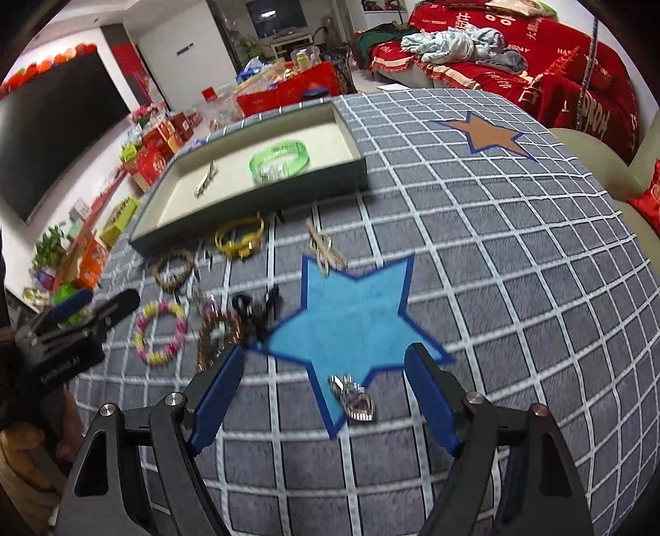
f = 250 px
Input: Length of the straight line joining the shallow green-walled tray located at <255, 206> and the spot at pixel <499, 339>? Answer in centimeters. Leave out the unit.
Output: 23.9
Input: What's the depth of the shallow green-walled tray located at <255, 206> in this frame? Answer in centimeters. Leave out the unit.
Output: 23.8
Input: Estimate how far from the lens the spot at pixel <297, 81> is. Answer in centimeters. Leave out the unit.
Output: 63.5
Input: When you look at this picture and think about how far things are from the camera, which would you say is nearer, the silver heart pendant located at <355, 398> or the wooden peg located at <323, 248>?
Output: silver heart pendant
Input: The spot at pixel <408, 427> or the cloth located at <516, 248>, farther from camera?
Output: cloth located at <516, 248>
Input: What's the range from the camera to the spot at pixel <242, 118>? Answer in centimeters. Leave out the unit.
Output: 75.1
